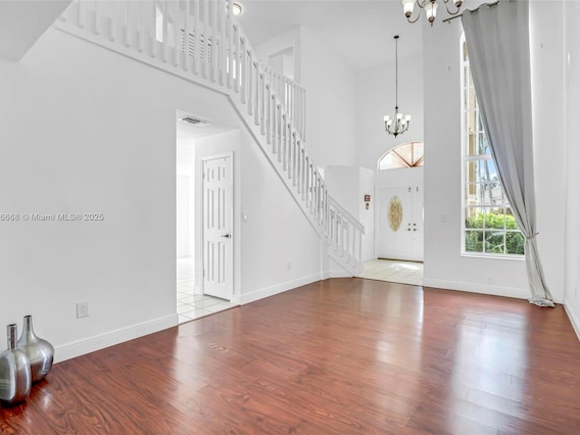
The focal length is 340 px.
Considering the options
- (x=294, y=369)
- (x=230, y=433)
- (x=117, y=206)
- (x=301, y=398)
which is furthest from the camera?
(x=117, y=206)

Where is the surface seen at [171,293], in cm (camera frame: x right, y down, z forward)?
(-127, 81, 367)

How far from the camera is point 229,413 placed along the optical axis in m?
2.10

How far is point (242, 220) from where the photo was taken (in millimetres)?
4558

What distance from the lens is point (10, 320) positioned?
2590mm

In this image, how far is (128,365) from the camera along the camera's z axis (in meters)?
2.76

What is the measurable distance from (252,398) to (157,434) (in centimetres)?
60

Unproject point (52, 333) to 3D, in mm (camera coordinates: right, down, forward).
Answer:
(-1916, 936, 2800)

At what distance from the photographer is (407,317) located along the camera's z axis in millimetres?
3934

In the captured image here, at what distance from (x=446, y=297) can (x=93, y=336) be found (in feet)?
14.2

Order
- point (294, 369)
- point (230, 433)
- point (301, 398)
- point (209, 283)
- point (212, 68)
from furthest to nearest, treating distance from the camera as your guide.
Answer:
point (209, 283)
point (212, 68)
point (294, 369)
point (301, 398)
point (230, 433)

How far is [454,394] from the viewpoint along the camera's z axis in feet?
7.40

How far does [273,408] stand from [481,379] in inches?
61.0

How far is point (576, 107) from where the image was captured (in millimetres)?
3503

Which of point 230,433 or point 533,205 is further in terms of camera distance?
point 533,205

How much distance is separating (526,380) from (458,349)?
59cm

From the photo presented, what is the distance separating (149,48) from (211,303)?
3.09 metres

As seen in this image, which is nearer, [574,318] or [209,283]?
[574,318]

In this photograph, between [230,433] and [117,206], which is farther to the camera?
[117,206]

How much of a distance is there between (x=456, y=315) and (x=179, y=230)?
7.91 meters

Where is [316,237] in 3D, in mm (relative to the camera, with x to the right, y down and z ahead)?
(463, 351, 5986)

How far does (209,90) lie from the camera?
406 cm

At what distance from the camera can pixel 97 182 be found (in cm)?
308
